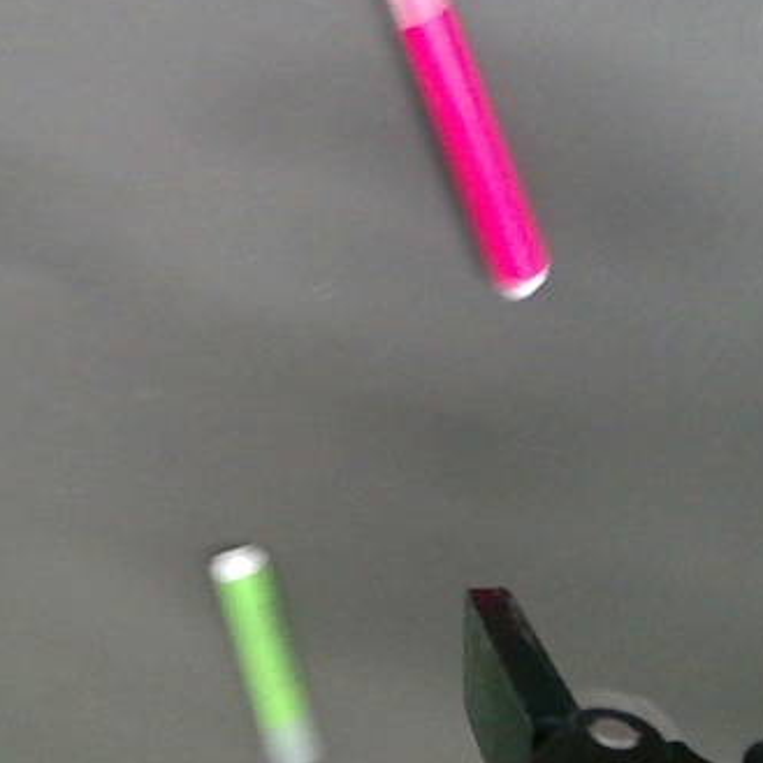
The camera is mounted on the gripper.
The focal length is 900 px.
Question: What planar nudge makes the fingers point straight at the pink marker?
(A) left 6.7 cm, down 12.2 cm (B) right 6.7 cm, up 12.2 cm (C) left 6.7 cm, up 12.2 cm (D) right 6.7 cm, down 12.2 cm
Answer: B

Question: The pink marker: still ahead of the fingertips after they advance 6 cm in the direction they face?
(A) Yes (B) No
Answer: A

